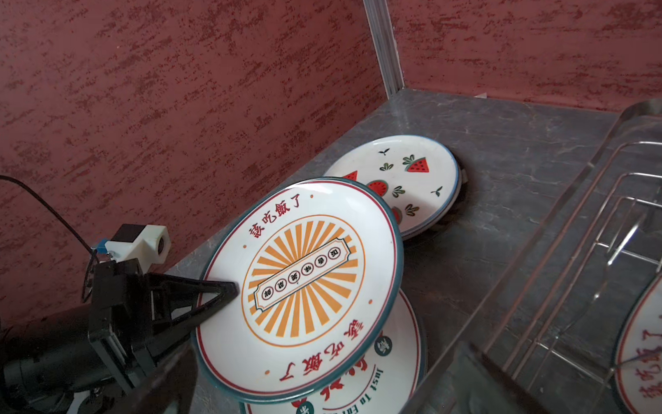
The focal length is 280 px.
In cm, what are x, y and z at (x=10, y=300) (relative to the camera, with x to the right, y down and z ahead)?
(-56.2, 15.4, 46.6)

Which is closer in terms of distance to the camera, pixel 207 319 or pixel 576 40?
pixel 207 319

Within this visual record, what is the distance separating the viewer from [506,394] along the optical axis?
0.071m

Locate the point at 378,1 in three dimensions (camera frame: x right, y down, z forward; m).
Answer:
(0.102, -0.418, 0.600)

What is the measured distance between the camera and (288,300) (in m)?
0.243

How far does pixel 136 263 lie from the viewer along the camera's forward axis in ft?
0.743

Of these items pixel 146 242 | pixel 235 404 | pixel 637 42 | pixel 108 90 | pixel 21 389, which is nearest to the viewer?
pixel 21 389

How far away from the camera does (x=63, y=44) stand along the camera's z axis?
387 mm

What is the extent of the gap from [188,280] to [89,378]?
0.296ft

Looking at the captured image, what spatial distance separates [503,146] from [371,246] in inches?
12.20

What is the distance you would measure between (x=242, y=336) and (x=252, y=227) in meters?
0.110

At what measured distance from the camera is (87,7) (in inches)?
15.26

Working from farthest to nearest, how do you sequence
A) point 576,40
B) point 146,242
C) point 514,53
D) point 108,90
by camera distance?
1. point 514,53
2. point 108,90
3. point 576,40
4. point 146,242

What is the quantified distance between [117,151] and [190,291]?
36.0 centimetres

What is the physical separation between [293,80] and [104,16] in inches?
12.75

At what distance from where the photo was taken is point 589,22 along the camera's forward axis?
14.51 inches

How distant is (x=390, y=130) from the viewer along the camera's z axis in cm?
57.4

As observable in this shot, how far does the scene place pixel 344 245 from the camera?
25.7cm

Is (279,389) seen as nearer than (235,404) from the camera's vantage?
Yes

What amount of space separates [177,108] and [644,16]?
666 mm

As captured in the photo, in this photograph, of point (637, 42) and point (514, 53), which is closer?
point (637, 42)

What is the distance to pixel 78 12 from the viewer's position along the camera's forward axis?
385mm

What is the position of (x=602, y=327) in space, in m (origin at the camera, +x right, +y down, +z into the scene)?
(0.224, 0.093, 0.239)
